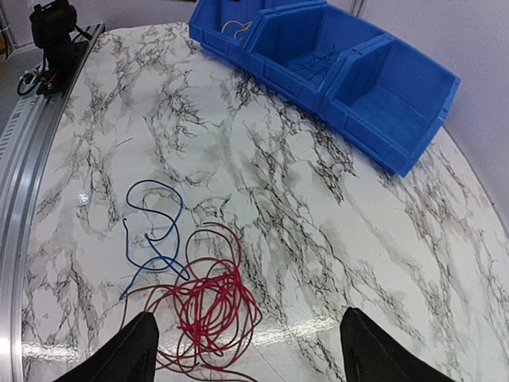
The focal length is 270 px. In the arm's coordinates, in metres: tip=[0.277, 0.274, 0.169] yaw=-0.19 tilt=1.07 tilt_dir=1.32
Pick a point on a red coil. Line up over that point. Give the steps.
Red coil: pixel (218, 328)
Spot straight below the gripper: (229, 344)
Gap right in the picture ≈ -0.010 m
Gap up in the picture ≈ 0.015 m
Picture right, in the arm's axes = (cos(yaw), sin(yaw)) = (cos(-0.19), sin(-0.19)) = (0.982, -0.189)
Picture up, in the arm's axes = (-sin(yaw), cos(yaw)) = (0.189, 0.982)
Move = gap right · picture right + gap up · picture up = -0.010 · (0.982, -0.189) + 0.015 · (0.189, 0.982) = (-0.007, 0.017) m
Target = tip + move = (0.277, 0.274) + (-0.007, 0.017) = (0.270, 0.291) m
Distance to move = √((-0.007)² + 0.017²) = 0.018 m
Lined up before moving (within 0.02 m)? 0.018 < 0.02, so yes
